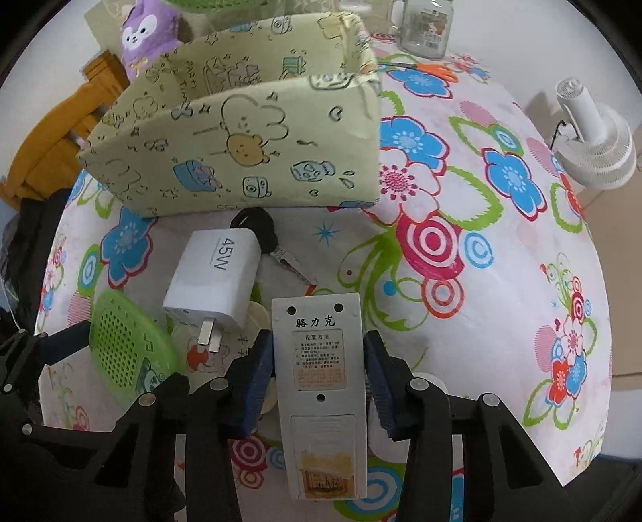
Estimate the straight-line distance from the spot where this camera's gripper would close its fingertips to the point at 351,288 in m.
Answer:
0.040

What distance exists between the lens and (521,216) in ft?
0.515

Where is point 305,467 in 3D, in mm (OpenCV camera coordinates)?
(-7, 96, 96)

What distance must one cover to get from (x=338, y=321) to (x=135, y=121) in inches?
8.75

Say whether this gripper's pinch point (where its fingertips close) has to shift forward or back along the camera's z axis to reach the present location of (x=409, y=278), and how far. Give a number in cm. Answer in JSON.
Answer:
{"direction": "forward", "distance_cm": 2.0}

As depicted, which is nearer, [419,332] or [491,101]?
[419,332]

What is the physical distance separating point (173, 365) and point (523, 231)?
26.8 centimetres

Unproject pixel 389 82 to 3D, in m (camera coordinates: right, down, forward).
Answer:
(0.084, -0.229, 0.220)

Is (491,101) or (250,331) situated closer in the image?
(250,331)

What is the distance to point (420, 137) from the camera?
0.186 m

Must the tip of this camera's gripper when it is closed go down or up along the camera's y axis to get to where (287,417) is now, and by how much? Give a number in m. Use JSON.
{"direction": "down", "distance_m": 0.032}

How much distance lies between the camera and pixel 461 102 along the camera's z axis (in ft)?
0.675

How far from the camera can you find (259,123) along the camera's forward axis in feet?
0.303

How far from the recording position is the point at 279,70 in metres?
0.173

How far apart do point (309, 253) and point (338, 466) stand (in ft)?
0.418

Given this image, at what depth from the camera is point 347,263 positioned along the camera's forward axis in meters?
0.155

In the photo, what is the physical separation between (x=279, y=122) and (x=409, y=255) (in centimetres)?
11.2

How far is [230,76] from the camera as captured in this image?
0.570 ft

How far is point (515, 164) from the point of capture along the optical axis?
17.5 centimetres

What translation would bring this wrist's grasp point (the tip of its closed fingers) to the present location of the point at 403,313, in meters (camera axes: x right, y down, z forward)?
(0.051, -0.013, 0.014)

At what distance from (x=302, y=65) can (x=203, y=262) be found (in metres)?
0.198

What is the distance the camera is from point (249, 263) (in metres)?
0.137

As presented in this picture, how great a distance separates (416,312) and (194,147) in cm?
15.8

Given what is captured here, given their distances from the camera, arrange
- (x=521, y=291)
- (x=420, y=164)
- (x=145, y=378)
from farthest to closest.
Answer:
(x=420, y=164)
(x=521, y=291)
(x=145, y=378)

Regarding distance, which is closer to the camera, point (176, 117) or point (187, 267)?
point (176, 117)

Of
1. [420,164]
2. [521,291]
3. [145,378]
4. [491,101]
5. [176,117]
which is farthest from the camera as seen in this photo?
[491,101]

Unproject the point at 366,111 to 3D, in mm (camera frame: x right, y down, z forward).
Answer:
(20, -69, 86)
